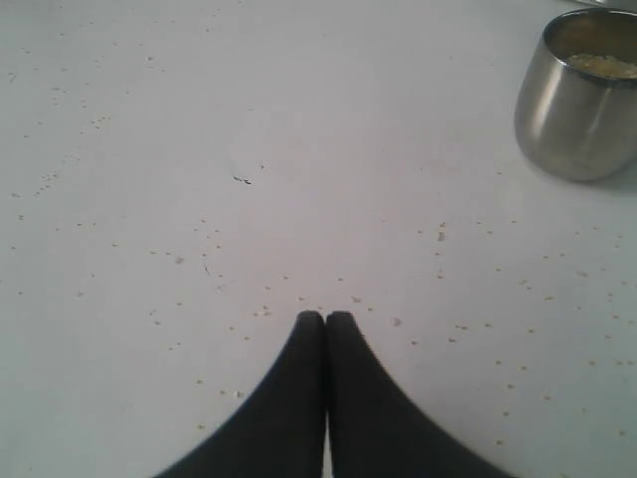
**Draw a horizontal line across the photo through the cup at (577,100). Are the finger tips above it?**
No.

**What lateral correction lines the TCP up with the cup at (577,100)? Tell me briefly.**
For the cup at (577,100): 5 inches right.

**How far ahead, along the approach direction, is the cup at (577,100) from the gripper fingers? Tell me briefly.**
Approx. 6 inches.

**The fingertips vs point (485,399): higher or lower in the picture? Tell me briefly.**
In the picture, the fingertips appear higher than point (485,399).

